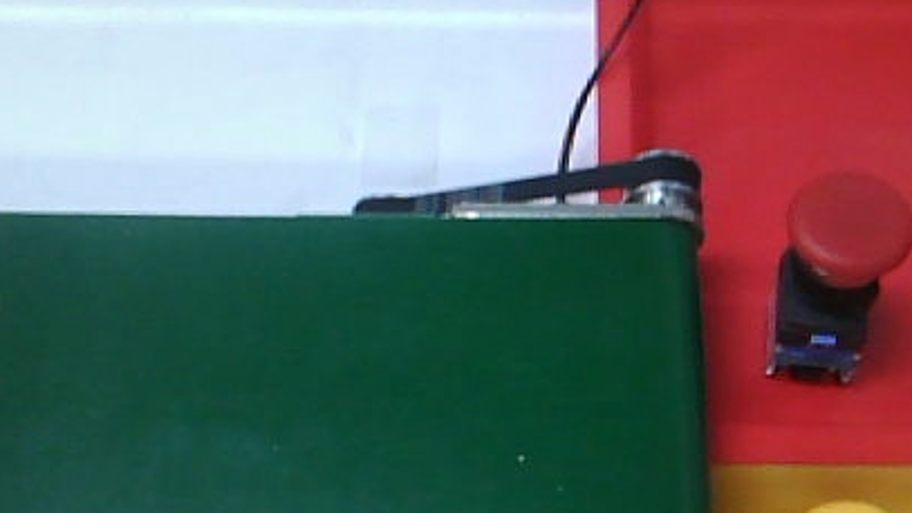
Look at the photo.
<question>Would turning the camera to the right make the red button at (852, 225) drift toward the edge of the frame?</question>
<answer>no</answer>
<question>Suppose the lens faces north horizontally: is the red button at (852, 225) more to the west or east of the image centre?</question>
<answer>east</answer>
